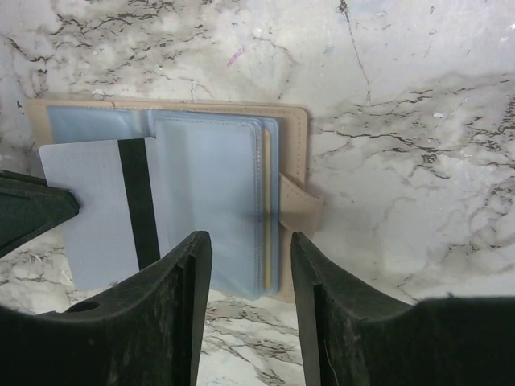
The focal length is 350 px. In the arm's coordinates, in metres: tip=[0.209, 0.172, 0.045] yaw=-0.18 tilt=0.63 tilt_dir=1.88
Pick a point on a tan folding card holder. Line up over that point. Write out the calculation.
Tan folding card holder: pixel (301, 205)
Going straight down, the gripper lands at: (269, 215)
Error right in the picture ~ 0.015 m
Error up in the picture ~ 0.005 m
Picture right, in the arm's axes = (cos(yaw), sin(yaw)) = (cos(-0.18), sin(-0.18)) = (0.984, -0.179)
Picture up, in the arm's axes = (-sin(yaw), cos(yaw)) = (0.179, 0.984)
Move = error right * picture right + error up * picture up = 0.015 * (0.984, -0.179) + 0.005 * (0.179, 0.984) = (0.016, 0.002) m
Goal = tip + move = (0.209, 0.172) + (0.016, 0.002) = (0.225, 0.174) m
Distance to move = sqrt(0.016**2 + 0.002**2) = 0.016 m
Lined up before the move (within 0.02 m)? 0.016 < 0.02, so yes
